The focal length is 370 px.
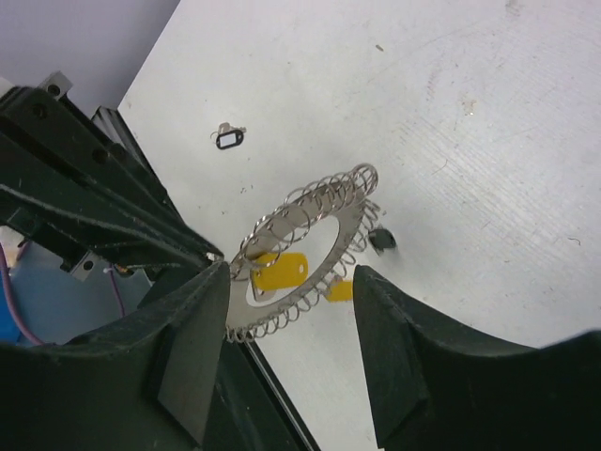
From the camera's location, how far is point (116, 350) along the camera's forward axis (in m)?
0.059

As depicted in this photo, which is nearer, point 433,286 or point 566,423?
point 566,423

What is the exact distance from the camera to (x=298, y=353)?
41.6cm

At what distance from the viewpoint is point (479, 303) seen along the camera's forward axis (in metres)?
0.322

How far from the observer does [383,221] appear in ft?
1.248

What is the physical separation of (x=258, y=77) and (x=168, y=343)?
0.482 m

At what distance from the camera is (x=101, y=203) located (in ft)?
0.606

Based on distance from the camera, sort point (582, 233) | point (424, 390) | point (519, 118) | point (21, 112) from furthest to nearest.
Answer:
point (519, 118), point (582, 233), point (21, 112), point (424, 390)

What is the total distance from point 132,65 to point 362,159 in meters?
0.542

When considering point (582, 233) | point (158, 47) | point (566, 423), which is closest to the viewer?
point (566, 423)

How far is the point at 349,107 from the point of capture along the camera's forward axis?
41.8 centimetres

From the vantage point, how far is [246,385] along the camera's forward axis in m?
0.449

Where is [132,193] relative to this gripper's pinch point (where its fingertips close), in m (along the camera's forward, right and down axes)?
(0.041, -0.083, -0.035)

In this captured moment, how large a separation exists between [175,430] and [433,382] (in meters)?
0.058

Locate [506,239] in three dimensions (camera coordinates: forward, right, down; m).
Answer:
(0.317, 0.179, 0.013)

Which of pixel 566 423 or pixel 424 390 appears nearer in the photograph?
pixel 566 423

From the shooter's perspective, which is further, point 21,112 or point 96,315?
point 96,315

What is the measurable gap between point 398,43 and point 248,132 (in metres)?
0.217

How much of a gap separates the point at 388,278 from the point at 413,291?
28 millimetres

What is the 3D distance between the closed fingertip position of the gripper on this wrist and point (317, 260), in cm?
26.9

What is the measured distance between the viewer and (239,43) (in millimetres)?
533

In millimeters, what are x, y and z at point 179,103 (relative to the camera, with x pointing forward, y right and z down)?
(593, -191, -194)

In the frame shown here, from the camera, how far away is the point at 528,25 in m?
0.328

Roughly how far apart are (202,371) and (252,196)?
387mm

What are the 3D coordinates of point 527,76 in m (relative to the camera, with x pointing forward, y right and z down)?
(0.323, 0.202, -0.131)

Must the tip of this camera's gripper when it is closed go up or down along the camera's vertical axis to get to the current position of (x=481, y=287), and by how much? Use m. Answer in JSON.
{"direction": "down", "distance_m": 0.037}

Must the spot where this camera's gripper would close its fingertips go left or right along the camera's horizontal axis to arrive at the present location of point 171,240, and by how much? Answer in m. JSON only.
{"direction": "left", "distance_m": 0.063}
